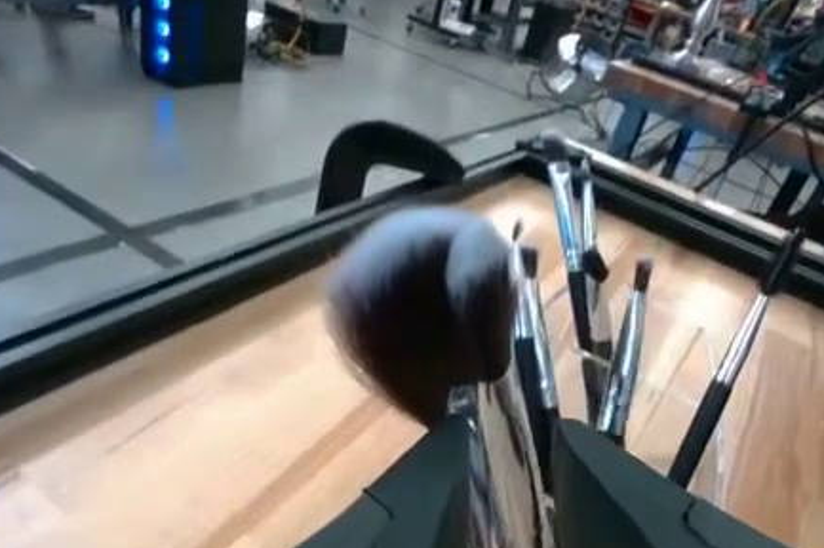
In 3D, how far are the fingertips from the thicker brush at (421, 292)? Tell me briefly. 33 mm away.
